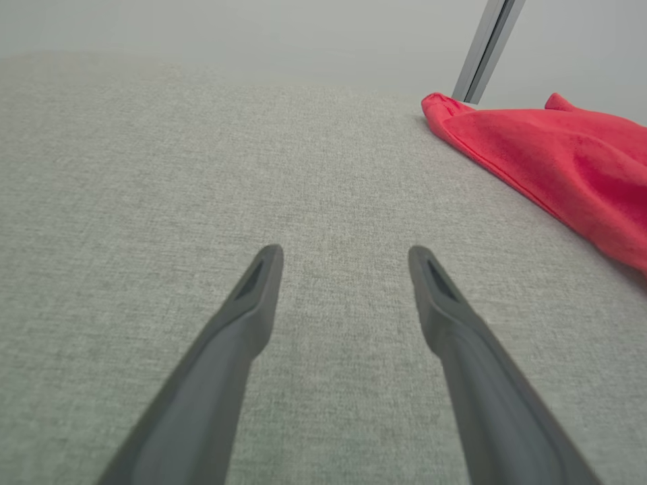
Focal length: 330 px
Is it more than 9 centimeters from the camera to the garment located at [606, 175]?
yep

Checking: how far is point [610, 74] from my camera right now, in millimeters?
578 millimeters from the camera.

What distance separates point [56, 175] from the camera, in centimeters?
About 19.2 centimeters from the camera.

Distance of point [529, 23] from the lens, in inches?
21.3 inches, roughly.

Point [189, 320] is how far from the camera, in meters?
It's roughly 0.140 meters from the lens.

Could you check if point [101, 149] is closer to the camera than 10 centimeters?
nope

